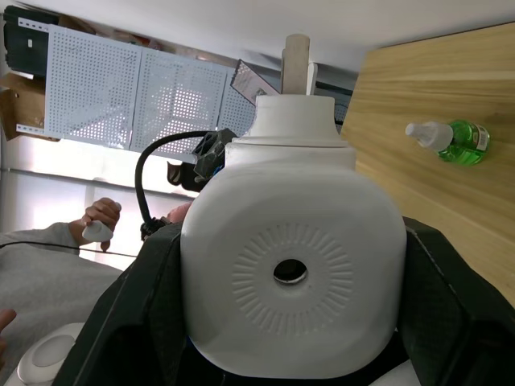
Question: xyz of the new bottle relative to the camera, in centimetres, axes x right, y down, z forward.
Answer: (20.1, -4.9, 30.9)

